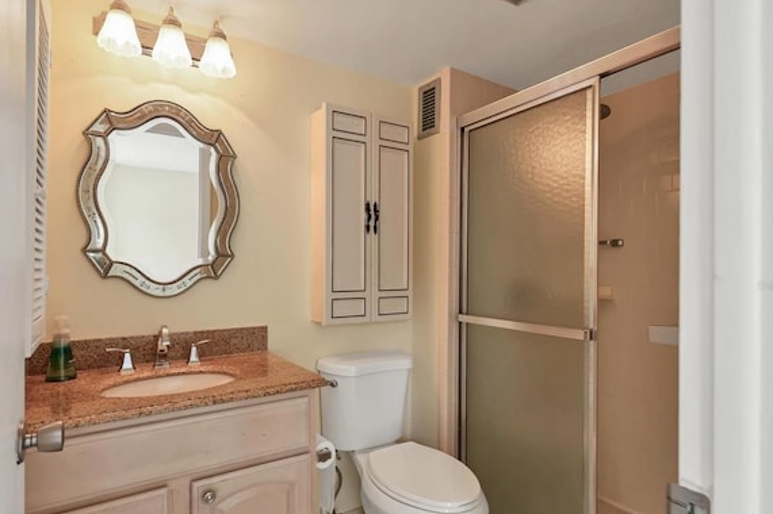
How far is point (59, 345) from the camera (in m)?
1.38
